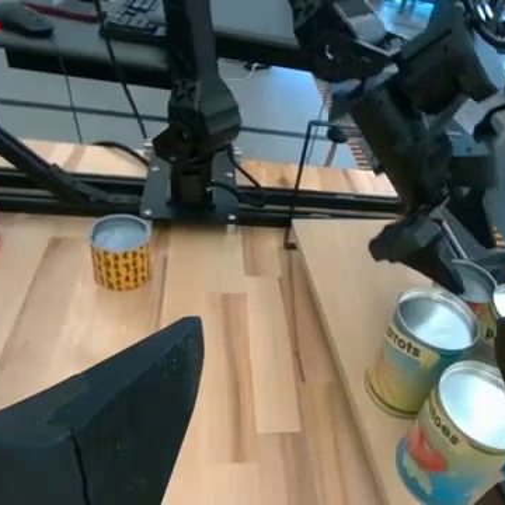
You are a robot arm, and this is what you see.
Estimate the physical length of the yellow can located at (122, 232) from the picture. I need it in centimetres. 9 cm.
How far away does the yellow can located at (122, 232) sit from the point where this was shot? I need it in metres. 0.51 m.
